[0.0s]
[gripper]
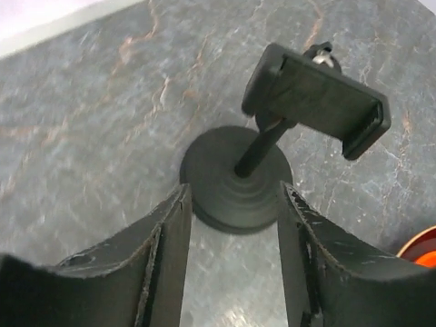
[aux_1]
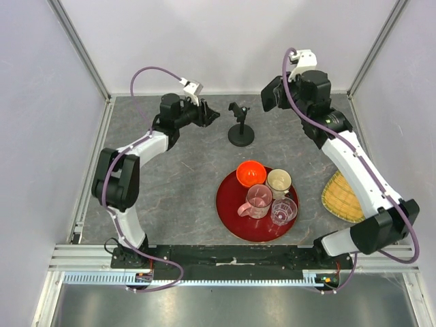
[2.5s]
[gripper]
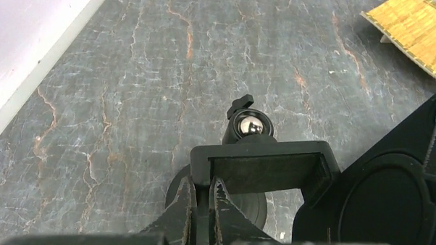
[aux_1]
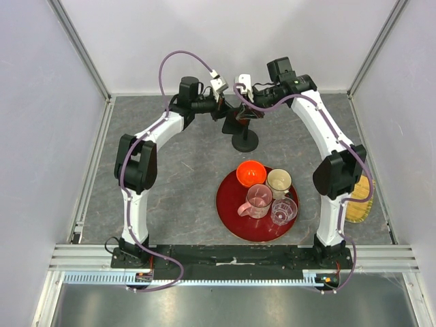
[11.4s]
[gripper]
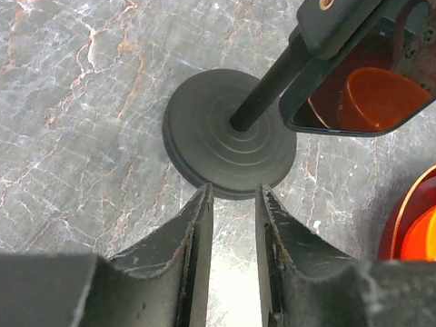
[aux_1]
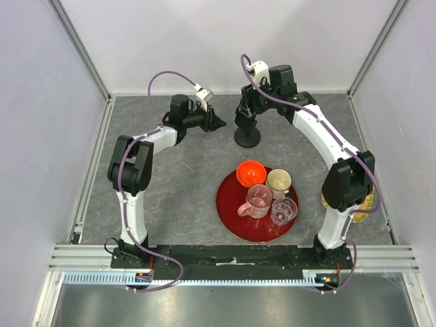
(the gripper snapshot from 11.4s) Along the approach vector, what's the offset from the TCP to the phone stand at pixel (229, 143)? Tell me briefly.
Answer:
98 mm.
